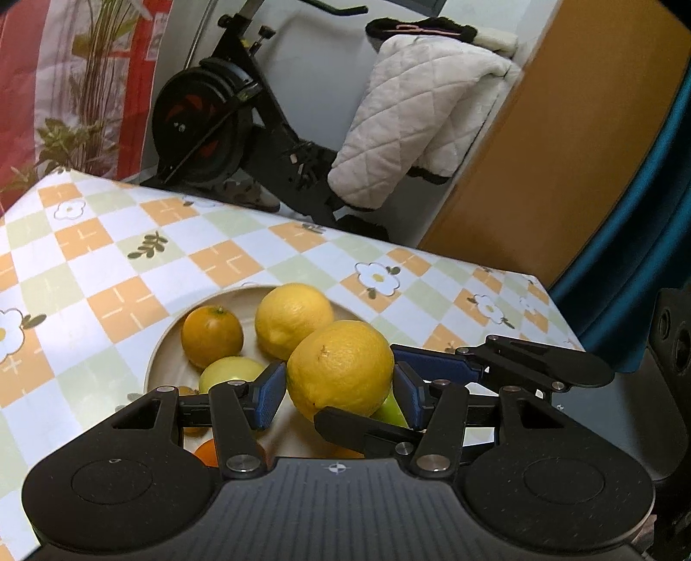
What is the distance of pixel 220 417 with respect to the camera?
0.268 feet

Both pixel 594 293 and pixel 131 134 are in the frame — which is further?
pixel 131 134

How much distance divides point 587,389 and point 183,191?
1358 mm

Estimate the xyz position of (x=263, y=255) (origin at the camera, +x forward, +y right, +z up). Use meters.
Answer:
(0.332, -0.078, 0.039)

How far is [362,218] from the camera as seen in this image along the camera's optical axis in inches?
51.01

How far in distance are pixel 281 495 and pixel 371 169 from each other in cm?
74.0

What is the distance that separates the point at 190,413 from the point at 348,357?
0.257 ft

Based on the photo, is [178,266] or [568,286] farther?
[568,286]

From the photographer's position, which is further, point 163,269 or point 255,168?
point 255,168

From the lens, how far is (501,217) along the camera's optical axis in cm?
59.0

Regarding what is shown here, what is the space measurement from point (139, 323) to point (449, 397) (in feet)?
0.746

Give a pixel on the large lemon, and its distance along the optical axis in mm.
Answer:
(340, 370), 147 mm

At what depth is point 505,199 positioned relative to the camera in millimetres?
566

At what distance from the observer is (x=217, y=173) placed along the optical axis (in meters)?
1.068

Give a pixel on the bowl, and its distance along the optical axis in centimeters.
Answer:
(164,345), 18.8 centimeters

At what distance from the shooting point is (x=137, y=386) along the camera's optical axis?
185 mm

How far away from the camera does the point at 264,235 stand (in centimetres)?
35.8

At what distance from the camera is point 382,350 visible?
0.160 meters

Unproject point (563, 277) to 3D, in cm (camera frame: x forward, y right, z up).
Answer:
(60.1, 51.0, 3.4)
